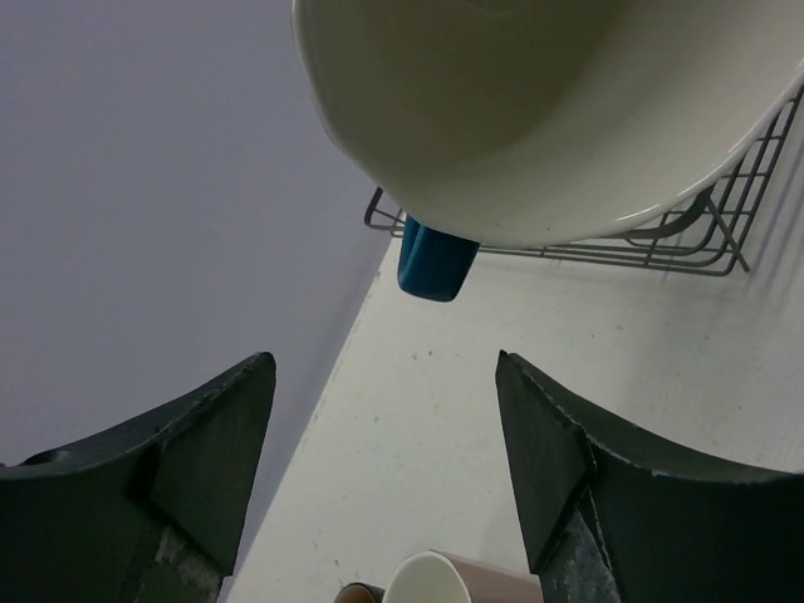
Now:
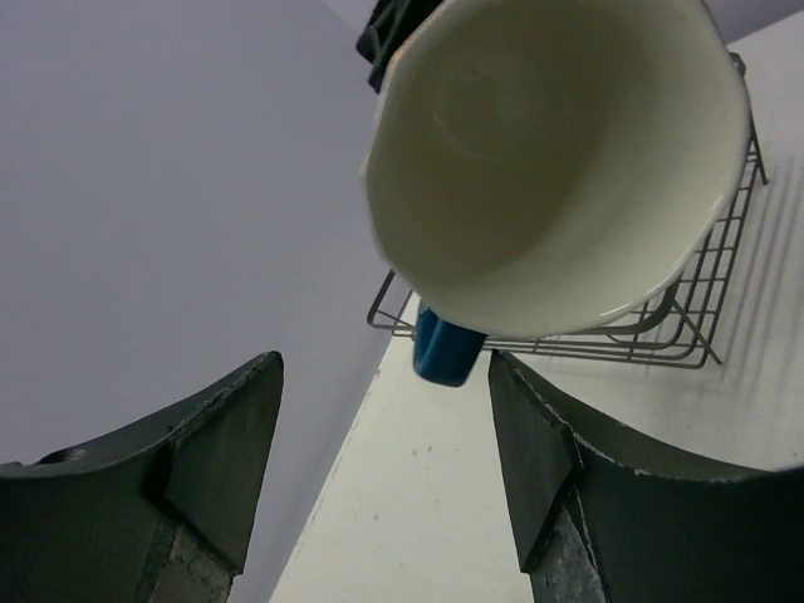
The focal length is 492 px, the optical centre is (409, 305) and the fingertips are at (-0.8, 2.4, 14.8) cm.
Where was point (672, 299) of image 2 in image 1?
[708, 198]
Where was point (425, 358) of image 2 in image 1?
[405, 271]
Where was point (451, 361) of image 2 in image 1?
[438, 273]
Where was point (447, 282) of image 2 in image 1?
[423, 173]
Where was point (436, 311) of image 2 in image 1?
[413, 215]
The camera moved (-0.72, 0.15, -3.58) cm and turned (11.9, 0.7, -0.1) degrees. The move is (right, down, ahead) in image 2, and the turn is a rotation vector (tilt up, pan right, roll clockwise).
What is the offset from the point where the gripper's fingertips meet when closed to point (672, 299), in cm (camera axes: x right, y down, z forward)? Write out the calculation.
Match in image 1: (708, 198)
Lens distortion: small
With the camera's turn undone = (708, 198) rotated by (-11.9, -0.7, 0.1) degrees = (693, 303)
Disparity in x = 693 − 672 = 21 px
Pixels from centre = 693 − 409 = 284 px
Depth = (focal length × move right − pixels from centre × move ahead) ÷ disparity = (492 × (-0.72) − 284 × (-3.58)) ÷ 21 = (-354.24 − (-1016.72)) ÷ 21 = 662.48 ÷ 21 = 31.5 cm
Right of the camera ≈ 17.0 cm
Down from the camera ≈ -0.4 cm
From the fingertips = (right, down, depth) − fingertips = (17.0, -0.4, 31.5) − (-0.8, 2.4, 14.8) = (17.8, -2.8, 16.7) cm
Between the fingers? no
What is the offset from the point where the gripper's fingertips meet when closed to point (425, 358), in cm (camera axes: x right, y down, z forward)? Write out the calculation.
Match in image 1: (405, 271)
Lens distortion: small
With the camera's turn undone = (405, 271) rotated by (-11.9, -0.7, 0.1) degrees = (399, 374)
Disparity in x = 399 − 425 = -26 px
Pixels from centre = 399 − 409 = -10 px
Depth = (focal length × move right − pixels from centre × move ahead) ÷ disparity = (492 × (-0.72) − (-10) × (-3.58)) ÷ (-26) = (-354.24 − 35.8) ÷ (-26) = -390.04 ÷ (-26) = 15.0 cm
Right of the camera = (x − centre x) × depth ÷ focal length = (425 − 409) × 15.0 ÷ 492 = 0.5 cm
Down from the camera = (y − centre y) × depth ÷ focal length = (358 − 305) × 15.0 ÷ 492 = 1.6 cm
From the fingertips = (right, down, depth) − fingertips = (0.5, 1.6, 15.0) − (-0.8, 2.4, 14.8) = (1.3, -0.8, 0.2) cm
Between the fingers? maybe
